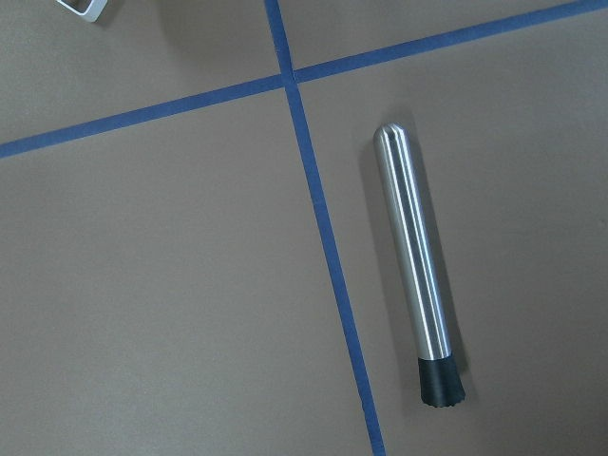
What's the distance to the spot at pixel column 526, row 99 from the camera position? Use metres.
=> 0.325 m
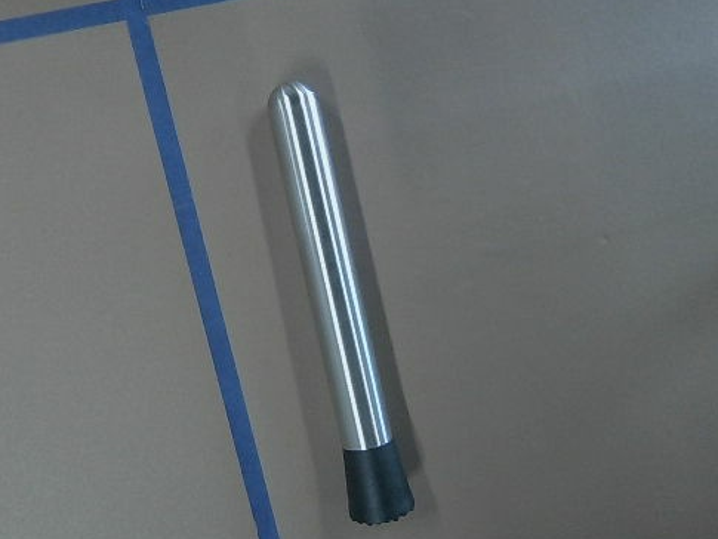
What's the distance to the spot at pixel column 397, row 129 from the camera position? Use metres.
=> 0.341 m
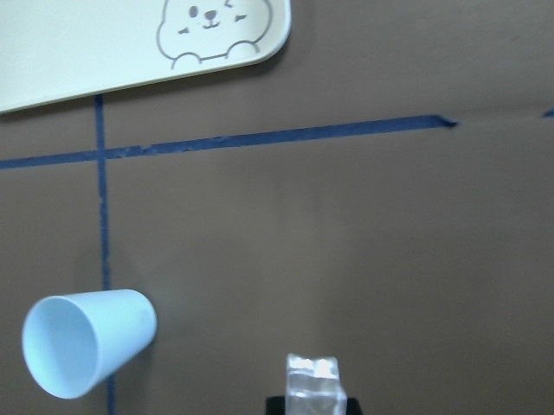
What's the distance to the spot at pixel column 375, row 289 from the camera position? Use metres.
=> 0.307 m
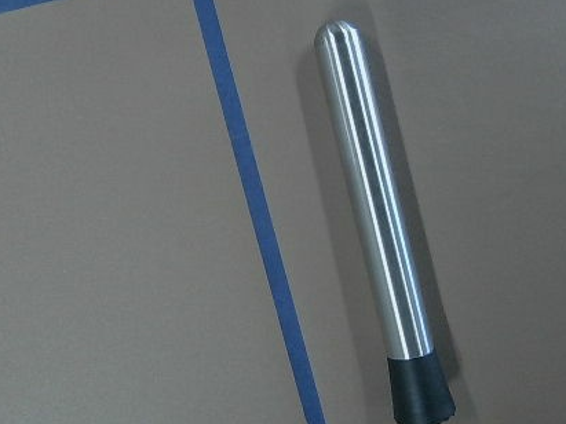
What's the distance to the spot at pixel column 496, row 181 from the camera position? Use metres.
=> 0.341 m
